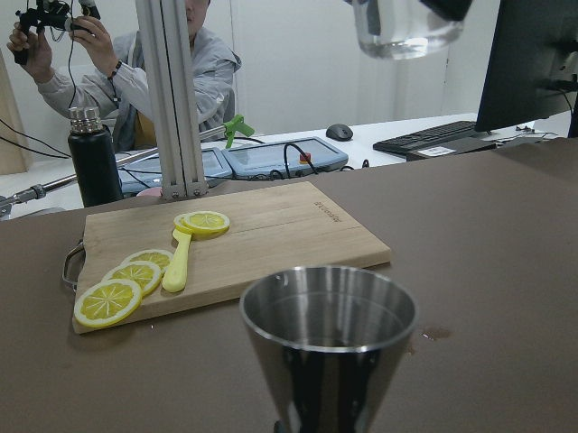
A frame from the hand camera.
Q1. Find the distance between point (284, 351) and the camera.
A) 0.052 m B) 0.037 m C) 0.102 m D) 0.072 m
A1. C

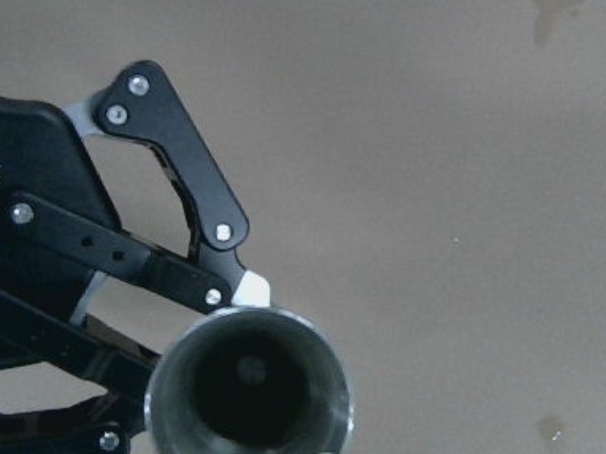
Q2. Find the distance between point (549, 56) and the camera.
A) 0.767 m B) 0.170 m C) 0.361 m D) 1.628 m
A2. C

